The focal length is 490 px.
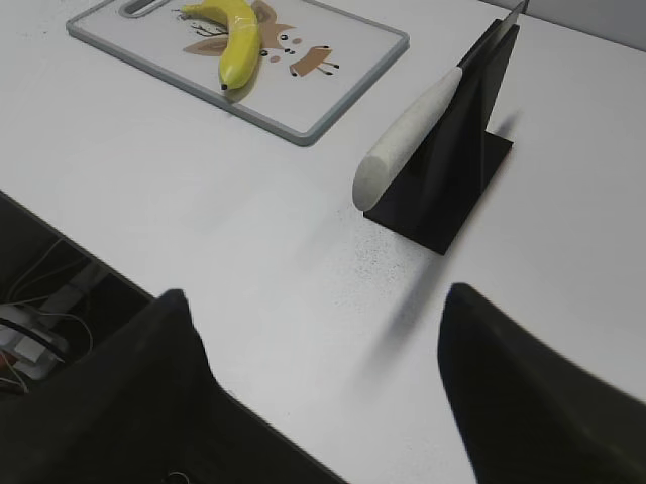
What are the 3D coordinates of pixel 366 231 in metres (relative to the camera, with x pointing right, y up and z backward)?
(0.036, -0.007, -0.425)

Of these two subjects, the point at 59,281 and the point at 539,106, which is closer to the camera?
the point at 539,106

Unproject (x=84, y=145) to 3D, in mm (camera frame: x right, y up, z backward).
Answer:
(-235, 76, -487)

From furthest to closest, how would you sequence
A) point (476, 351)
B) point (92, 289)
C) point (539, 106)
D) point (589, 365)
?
point (92, 289) → point (539, 106) → point (589, 365) → point (476, 351)

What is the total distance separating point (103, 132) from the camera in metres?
0.50

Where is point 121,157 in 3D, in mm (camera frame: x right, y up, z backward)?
(-195, 63, -477)

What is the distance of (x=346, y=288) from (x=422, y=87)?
0.27m

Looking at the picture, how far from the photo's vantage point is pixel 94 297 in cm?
112.0

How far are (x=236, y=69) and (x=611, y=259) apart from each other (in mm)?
388

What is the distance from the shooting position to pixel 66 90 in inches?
21.18

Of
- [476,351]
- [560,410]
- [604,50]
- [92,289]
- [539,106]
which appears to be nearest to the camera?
[560,410]

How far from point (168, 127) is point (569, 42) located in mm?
473

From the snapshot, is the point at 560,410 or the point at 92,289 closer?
the point at 560,410

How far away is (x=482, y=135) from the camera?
0.41 m

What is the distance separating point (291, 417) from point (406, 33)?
458 mm

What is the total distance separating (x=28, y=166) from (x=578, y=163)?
1.702ft

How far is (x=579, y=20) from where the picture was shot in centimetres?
60.7

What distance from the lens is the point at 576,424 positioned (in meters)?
0.07

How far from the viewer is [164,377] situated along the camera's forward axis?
0.10 m

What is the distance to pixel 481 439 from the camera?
9.6 cm

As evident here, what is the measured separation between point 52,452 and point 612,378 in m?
0.38

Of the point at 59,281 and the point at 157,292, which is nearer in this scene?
the point at 157,292

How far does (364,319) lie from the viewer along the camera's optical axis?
37.5 centimetres
